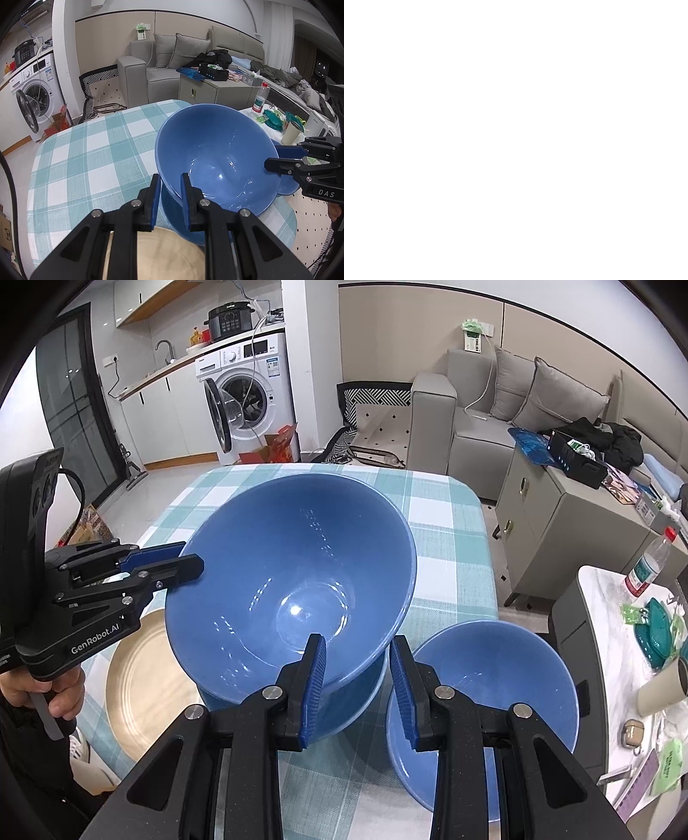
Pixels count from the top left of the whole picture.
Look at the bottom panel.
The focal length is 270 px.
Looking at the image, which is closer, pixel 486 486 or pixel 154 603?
pixel 154 603

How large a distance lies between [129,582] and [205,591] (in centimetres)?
6.7

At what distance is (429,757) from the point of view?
183mm

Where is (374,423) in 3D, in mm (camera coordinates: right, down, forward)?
(128, -1109, 1662)

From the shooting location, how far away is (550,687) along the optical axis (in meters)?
0.17

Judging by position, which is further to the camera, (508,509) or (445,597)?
(508,509)

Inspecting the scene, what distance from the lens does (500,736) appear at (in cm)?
6.2

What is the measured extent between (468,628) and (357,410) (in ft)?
6.10

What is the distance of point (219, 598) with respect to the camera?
0.601 feet

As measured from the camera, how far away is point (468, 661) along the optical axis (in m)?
0.22

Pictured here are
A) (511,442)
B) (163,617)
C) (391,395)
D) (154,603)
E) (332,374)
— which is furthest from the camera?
(391,395)

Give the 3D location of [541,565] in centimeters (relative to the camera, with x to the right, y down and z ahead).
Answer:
(50.6, -3.3, 59.2)

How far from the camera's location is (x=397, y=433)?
1674 millimetres

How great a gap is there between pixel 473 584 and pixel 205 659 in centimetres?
32.0

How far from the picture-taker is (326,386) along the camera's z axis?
1238 millimetres

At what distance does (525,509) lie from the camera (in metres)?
0.65

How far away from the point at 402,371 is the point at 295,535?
1748mm
